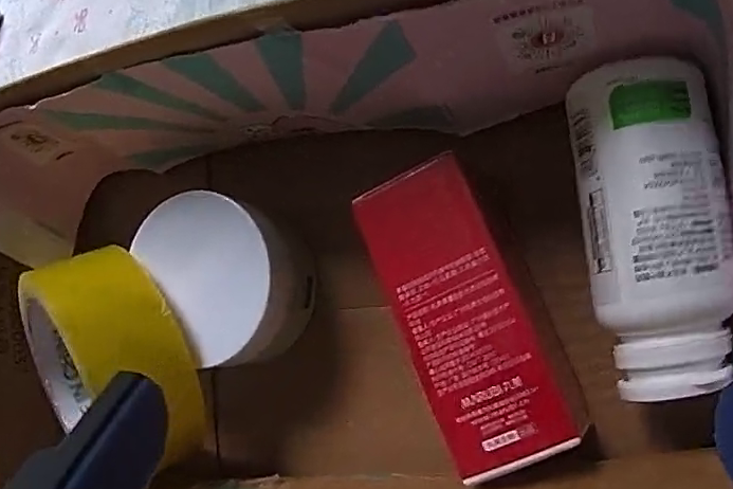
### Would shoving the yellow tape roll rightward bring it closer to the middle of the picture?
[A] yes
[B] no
[A]

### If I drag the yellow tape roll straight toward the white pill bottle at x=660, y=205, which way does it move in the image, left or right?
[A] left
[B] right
[B]

